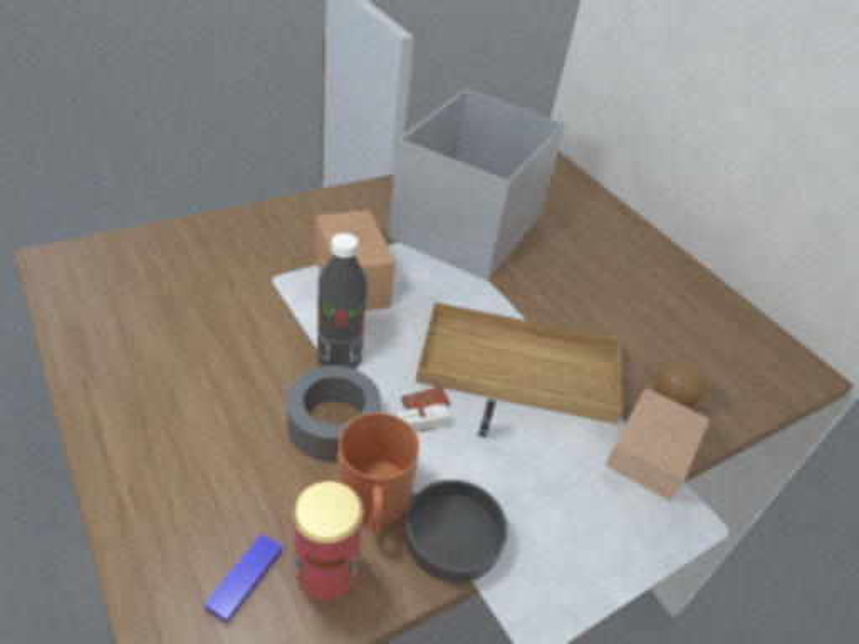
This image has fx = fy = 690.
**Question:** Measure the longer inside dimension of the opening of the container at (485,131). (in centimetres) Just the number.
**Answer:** 22.5

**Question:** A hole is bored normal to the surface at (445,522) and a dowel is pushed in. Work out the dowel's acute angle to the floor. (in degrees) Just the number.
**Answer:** 90

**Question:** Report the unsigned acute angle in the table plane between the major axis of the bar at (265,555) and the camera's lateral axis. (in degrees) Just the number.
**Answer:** 62

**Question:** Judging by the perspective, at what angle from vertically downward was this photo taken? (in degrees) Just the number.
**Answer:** 47

